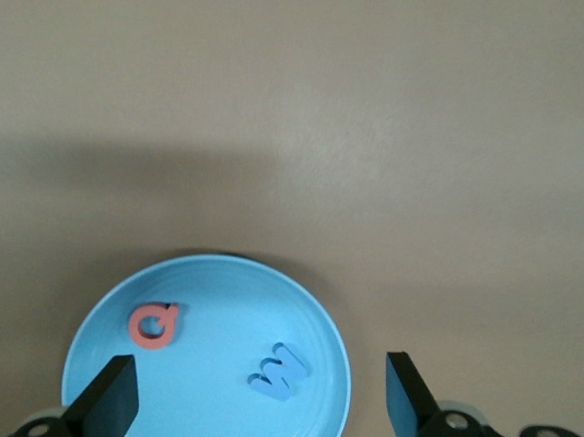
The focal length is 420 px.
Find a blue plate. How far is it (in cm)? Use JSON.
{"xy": [247, 388], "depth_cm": 31.1}
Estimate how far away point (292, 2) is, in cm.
29.3
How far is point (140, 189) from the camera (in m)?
0.295
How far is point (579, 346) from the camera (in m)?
0.339
